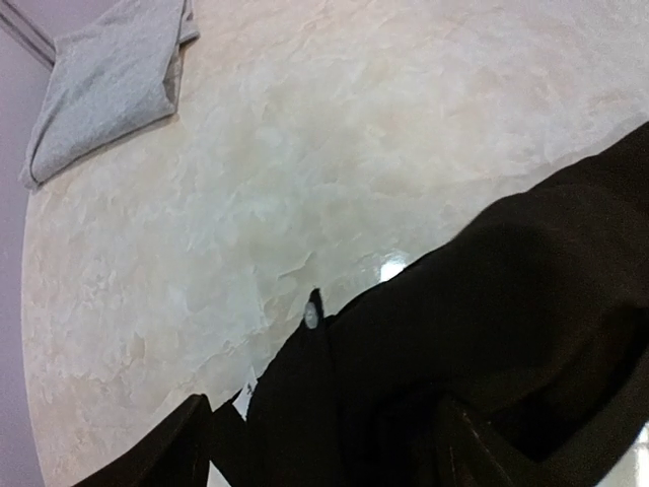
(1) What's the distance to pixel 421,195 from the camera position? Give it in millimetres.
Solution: 214 millimetres
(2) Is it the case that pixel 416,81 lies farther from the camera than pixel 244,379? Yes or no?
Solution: yes
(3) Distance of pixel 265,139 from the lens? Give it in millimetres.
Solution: 251 millimetres
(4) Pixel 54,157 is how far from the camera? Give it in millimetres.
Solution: 278 millimetres
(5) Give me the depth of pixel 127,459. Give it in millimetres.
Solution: 56 millimetres
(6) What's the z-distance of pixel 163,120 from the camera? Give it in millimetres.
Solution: 283 millimetres
